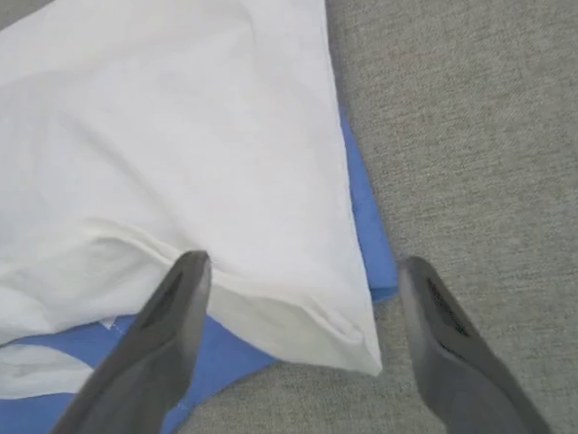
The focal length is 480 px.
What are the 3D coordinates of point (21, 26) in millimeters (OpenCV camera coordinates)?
(-142, -101, 252)

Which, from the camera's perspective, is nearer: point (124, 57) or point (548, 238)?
point (548, 238)

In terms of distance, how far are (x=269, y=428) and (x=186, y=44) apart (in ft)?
0.459

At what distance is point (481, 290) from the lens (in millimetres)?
131

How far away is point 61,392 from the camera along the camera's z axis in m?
0.199

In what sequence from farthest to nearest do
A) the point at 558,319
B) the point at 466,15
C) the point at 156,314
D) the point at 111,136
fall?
the point at 111,136 → the point at 466,15 → the point at 558,319 → the point at 156,314

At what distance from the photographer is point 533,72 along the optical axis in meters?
0.136

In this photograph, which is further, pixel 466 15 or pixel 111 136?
pixel 111 136

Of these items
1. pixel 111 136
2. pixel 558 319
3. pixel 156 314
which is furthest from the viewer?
pixel 111 136

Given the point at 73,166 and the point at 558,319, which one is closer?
the point at 558,319

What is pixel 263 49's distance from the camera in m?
0.167

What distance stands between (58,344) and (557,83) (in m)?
0.204

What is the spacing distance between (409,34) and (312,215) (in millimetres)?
68

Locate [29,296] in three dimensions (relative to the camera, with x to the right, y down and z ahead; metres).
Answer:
(-0.104, 0.032, 0.190)

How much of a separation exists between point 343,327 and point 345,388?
23mm

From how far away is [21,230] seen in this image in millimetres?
194

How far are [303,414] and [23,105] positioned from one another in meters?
0.174

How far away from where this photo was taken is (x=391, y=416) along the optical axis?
136 millimetres

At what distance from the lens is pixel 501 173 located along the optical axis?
5.28 inches

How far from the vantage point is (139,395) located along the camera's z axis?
7.1 centimetres

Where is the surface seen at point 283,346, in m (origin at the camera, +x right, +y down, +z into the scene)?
(-0.002, 0.039, 0.142)

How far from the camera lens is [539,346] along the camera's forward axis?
12.2 centimetres
